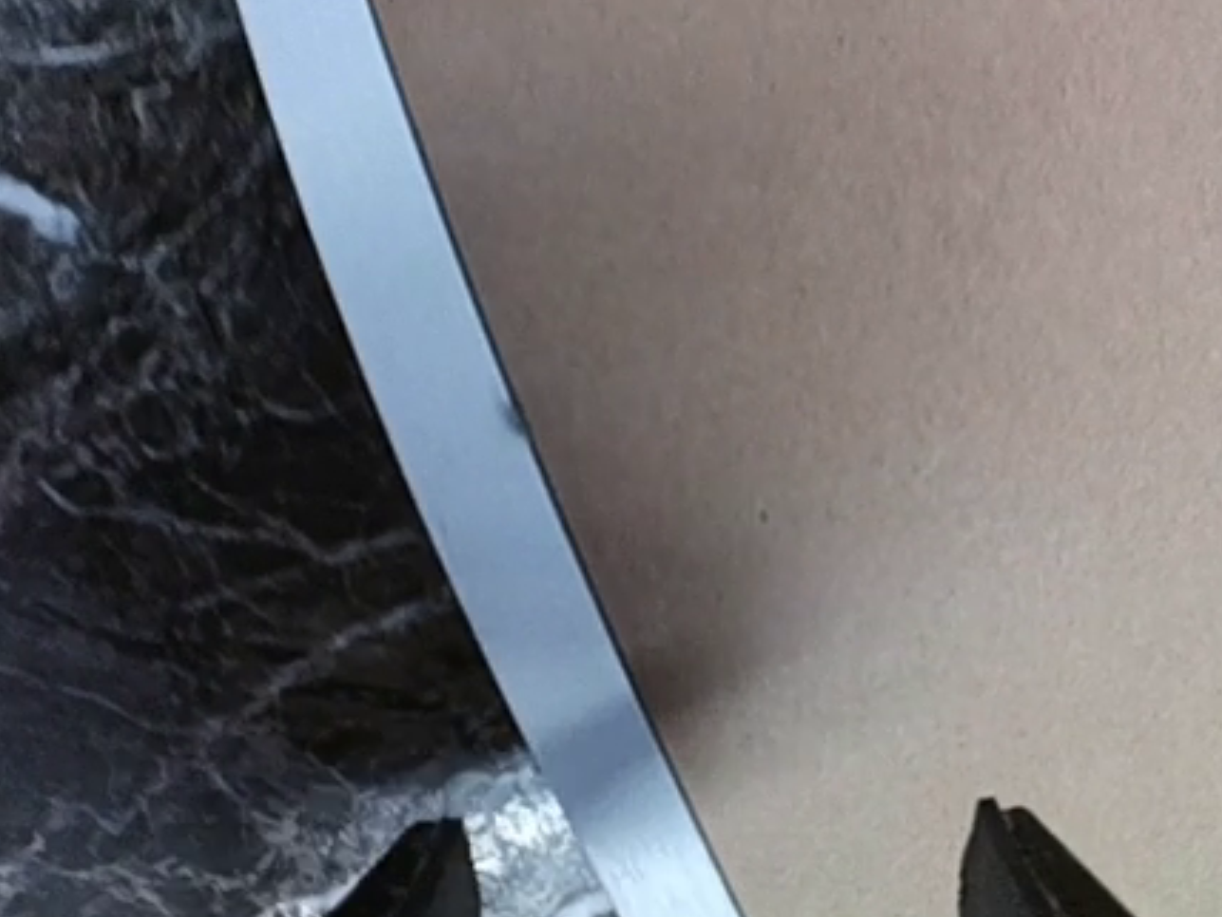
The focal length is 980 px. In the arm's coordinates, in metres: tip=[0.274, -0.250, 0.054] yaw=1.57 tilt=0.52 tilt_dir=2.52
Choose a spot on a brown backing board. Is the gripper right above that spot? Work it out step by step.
Brown backing board: at (1024, 118)
Going straight down, the gripper lands at: (637, 743)
Gap right in the image: about 0.062 m
Gap up in the image: about 0.088 m
Image right, in the arm's axes = (cos(yaw), sin(yaw)) = (cos(1.57), sin(1.57)) = (0.001, 1.000)
Image up, in the arm's axes = (-sin(yaw), cos(yaw)) = (-1.000, 0.001)
Move = gap right * image right + gap up * image up = 0.062 * (0.001, 1.000) + 0.088 * (-1.000, 0.001) = (-0.088, 0.062) m
Target = tip + move = (0.274, -0.250) + (-0.088, 0.062) = (0.186, -0.188) m
Length of the move = sqrt((-0.088)^2 + 0.062^2) = 0.108 m
Lined up (within 0.02 m)? 0.108 >= 0.02, so no
